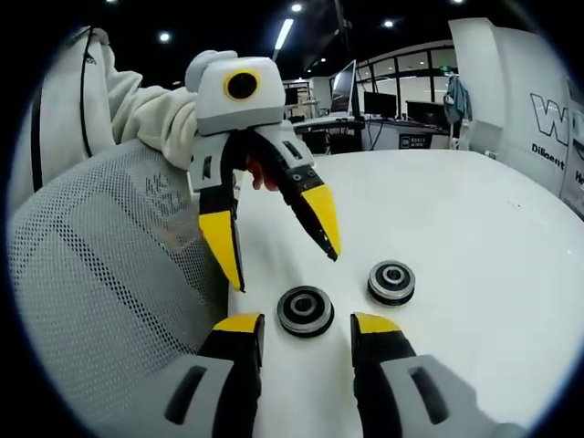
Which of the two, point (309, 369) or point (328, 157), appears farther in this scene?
point (328, 157)

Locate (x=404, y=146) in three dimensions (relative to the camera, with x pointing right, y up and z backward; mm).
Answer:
(1118, 839, -1756)

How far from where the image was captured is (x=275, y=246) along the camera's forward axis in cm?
23.2

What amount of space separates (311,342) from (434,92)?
3758 millimetres

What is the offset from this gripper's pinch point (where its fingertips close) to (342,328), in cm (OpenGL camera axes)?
(2.8, -2.0, -0.7)

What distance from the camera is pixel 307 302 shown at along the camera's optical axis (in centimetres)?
14.1

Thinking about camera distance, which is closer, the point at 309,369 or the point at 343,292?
the point at 309,369

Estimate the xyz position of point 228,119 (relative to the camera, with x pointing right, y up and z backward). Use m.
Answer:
(-0.057, 0.082, -0.128)

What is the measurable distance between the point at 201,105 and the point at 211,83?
1.9 cm

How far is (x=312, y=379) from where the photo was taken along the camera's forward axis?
0.328ft

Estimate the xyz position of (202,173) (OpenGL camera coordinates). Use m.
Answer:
(-0.071, 0.036, -0.123)

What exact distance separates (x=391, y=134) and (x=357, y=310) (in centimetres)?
211.4

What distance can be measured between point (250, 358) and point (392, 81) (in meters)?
4.49

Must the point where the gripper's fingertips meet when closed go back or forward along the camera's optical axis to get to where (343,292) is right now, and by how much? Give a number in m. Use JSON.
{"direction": "forward", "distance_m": 0.038}

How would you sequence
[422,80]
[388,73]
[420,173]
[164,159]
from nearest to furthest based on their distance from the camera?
[164,159] < [420,173] < [422,80] < [388,73]

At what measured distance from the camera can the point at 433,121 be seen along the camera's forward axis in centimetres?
172.4

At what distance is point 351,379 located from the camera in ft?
0.31

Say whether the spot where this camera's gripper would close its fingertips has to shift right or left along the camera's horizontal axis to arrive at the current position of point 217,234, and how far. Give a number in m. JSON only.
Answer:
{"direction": "left", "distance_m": 0.054}

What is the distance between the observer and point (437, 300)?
0.13 metres

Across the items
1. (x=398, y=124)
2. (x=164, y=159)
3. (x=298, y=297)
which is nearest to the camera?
(x=298, y=297)

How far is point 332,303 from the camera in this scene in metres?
0.15

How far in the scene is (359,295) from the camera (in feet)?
0.52

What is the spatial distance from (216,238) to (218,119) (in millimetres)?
92

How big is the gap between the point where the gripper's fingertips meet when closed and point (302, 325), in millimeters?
11

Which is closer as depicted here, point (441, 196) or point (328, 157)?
point (441, 196)

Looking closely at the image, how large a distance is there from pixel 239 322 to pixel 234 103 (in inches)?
5.81

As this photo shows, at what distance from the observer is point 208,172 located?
0.406 ft
